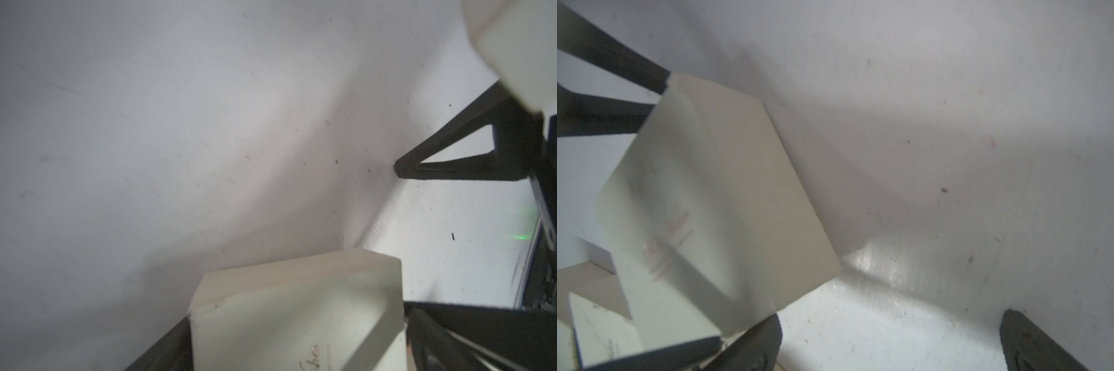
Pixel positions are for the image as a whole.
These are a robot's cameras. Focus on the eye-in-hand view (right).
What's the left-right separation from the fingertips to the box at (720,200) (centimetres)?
left 5.9

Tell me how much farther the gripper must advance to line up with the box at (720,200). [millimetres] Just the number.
11

